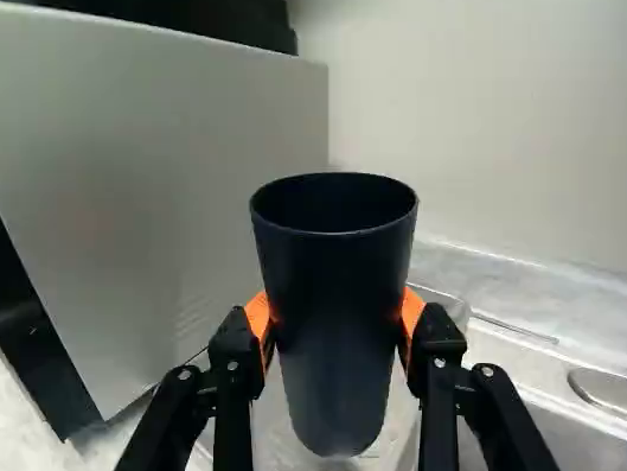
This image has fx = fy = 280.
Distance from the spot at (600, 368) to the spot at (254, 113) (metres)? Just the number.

0.482

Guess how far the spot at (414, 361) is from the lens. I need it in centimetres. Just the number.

12.6

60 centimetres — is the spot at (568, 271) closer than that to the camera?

Yes

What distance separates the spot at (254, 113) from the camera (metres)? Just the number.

0.297

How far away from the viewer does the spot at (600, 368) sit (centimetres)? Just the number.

29.9

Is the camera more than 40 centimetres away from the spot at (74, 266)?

No

